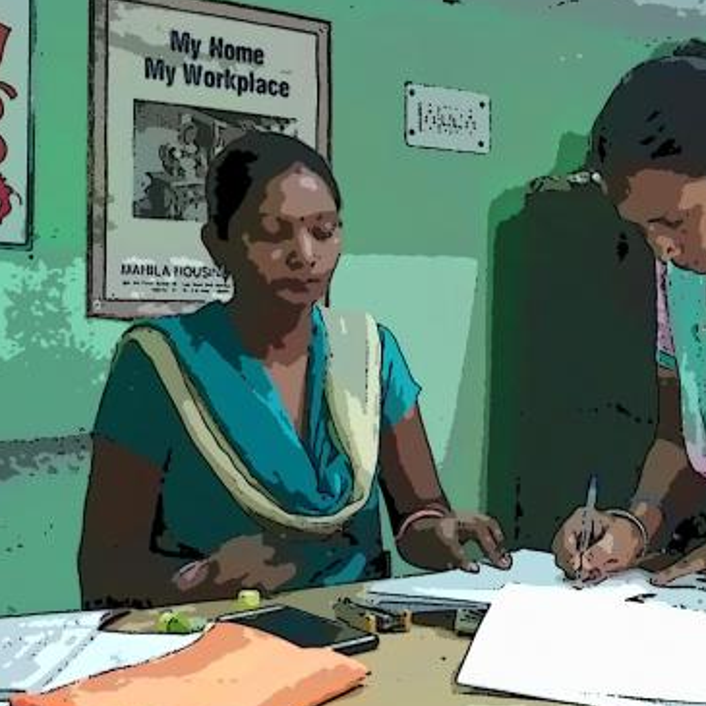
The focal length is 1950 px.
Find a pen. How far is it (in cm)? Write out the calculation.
Pixel: (587, 525)
Opposite edges: (579, 579), (592, 474)
Size in the image = √((592 − 579)² + (579 − 474)²) = 106 px
Physical size ≈ 10.4 cm
Distance = focal length × physical size ÷ size in the image = 1950 × 10.4 ÷ 106 = 191.3 cm
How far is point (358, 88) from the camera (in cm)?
222.3
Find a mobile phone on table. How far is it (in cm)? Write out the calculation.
Pixel: (304, 629)
Opposite edges: (217, 617), (378, 645)
Size in the image = √((378 − 217)² + (645 − 617)²) = 163 px
Physical size ≈ 14.2 cm
Distance = focal length × physical size ÷ size in the image = 1950 × 14.2 ÷ 163 = 169.9 cm
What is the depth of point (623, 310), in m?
2.372
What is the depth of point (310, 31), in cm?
218.2
